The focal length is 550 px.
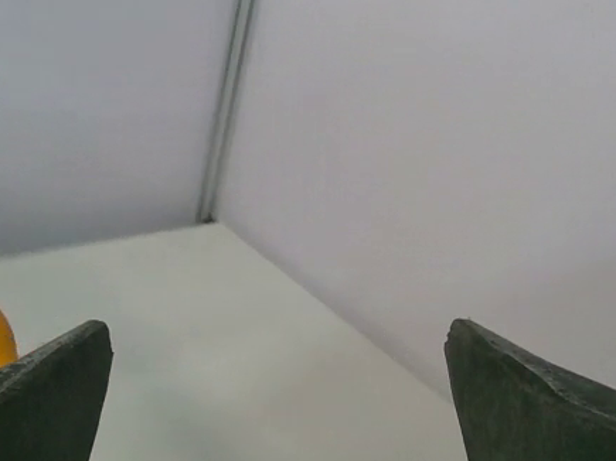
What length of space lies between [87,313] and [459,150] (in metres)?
0.536

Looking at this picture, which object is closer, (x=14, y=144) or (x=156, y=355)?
(x=156, y=355)

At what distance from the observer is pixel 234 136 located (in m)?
1.032

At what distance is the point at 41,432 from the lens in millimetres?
101

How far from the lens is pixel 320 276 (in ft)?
3.059

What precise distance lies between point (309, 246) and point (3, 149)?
0.491 metres

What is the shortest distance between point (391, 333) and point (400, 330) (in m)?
0.017

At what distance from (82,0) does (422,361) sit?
2.316 ft

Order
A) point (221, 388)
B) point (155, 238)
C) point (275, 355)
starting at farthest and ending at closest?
point (155, 238), point (275, 355), point (221, 388)

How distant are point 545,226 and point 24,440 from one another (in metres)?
0.662

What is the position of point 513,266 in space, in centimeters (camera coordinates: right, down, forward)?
(25.6, 4.6, 70.0)

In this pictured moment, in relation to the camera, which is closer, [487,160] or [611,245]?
[611,245]

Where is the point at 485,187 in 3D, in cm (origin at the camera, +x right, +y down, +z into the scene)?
(22.2, -5.3, 71.1)

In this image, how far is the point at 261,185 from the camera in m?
1.002

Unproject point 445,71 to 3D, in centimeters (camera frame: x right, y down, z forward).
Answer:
(17.4, -20.1, 72.5)

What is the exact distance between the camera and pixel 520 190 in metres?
0.680

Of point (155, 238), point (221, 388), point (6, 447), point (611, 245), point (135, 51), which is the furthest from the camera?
point (155, 238)

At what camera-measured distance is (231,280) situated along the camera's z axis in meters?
0.897

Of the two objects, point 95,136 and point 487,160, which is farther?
point 95,136

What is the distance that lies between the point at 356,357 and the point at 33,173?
0.562 m

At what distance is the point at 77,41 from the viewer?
79.4 centimetres

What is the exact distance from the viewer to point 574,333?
0.658 metres

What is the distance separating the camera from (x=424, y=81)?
0.749 meters
